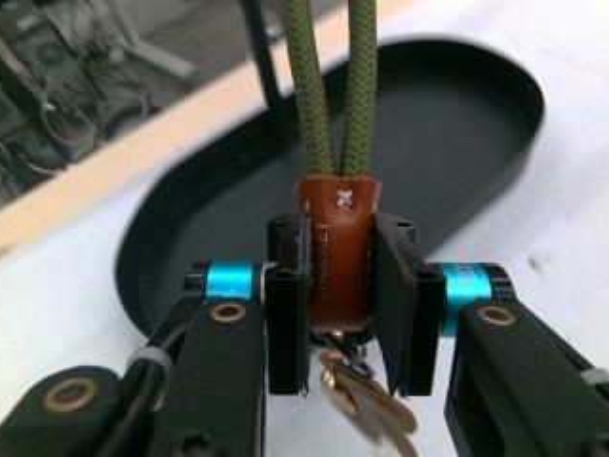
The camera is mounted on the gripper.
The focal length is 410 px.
### How far is the spot at [579, 155] from where the picture was taken, in inches? Use a full sentence.
Along the camera's viewing axis, the spot at [579, 155] is 10.6 inches out.

### distance from camera to the spot at [440, 206], in inches? Use a full sentence.
The spot at [440, 206] appears at a camera distance of 10.3 inches.

### what depth is the spot at [429, 210] at
Report lengths in inches. Use a full sentence.
The distance between the camera and the spot at [429, 210] comes out to 10.3 inches.

### Along the viewing direction, how far away is the spot at [248, 132], in inches? Use a full sentence.
Along the camera's viewing axis, the spot at [248, 132] is 11.7 inches out.

### How far into the scene is the spot at [339, 250], counting from the camera, in inches? Use a full sentence.
The spot at [339, 250] appears at a camera distance of 3.6 inches.

### What's the depth of the spot at [252, 288] in this frame, in inches? Use a full sentence.
The image puts the spot at [252, 288] at a depth of 3.2 inches.

### From where this photo was taken, how far away is the spot at [162, 238], in inches? Use a full sentence.
The range from the camera to the spot at [162, 238] is 11.0 inches.

### Say how far the spot at [252, 288] is from the spot at [440, 206]. Report lengths in inches. Reply in plain English.
Straight-line distance, the spot at [252, 288] to the spot at [440, 206]: 8.1 inches.

